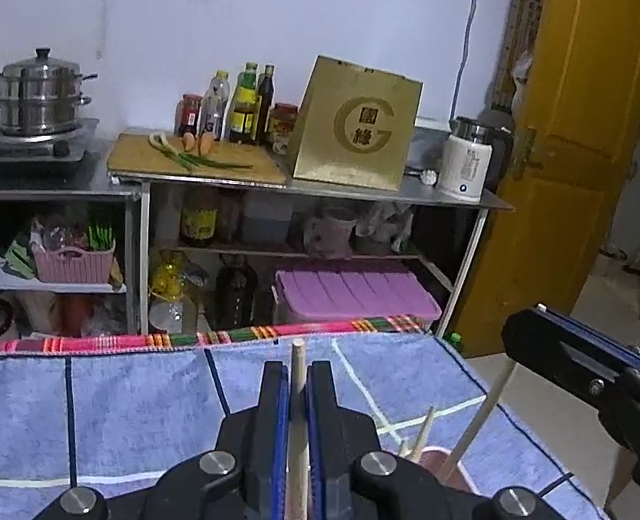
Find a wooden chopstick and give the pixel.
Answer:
[297, 478]

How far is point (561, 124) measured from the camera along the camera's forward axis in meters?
1.39

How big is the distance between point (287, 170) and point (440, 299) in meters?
0.75

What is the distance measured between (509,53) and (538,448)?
163.6 cm

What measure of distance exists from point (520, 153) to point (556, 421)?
104.2 centimetres

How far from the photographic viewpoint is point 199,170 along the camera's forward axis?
1045 millimetres

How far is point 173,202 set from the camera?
4.425ft

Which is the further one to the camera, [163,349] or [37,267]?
[37,267]

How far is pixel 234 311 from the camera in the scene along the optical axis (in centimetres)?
160.3

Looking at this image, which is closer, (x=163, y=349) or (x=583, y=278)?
(x=163, y=349)

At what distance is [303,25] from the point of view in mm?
1347

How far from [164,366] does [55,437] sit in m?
0.15

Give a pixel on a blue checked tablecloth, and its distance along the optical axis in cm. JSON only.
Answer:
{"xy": [12, 440], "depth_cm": 32.6}

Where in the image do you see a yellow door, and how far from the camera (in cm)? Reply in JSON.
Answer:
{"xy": [589, 98], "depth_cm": 138.0}

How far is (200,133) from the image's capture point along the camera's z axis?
1355 millimetres

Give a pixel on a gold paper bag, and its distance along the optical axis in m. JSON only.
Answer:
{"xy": [356, 134], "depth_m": 1.107}

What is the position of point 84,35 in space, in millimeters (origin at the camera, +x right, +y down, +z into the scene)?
(-733, -708, 1141)

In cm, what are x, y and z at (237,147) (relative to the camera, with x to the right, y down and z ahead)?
(-24.2, -33.2, 128.9)

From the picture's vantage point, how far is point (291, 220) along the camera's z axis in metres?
1.56

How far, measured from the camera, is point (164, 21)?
1.21 metres

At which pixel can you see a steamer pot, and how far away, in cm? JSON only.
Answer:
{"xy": [38, 98], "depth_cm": 91.1}

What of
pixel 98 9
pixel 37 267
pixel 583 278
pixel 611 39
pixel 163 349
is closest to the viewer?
pixel 163 349
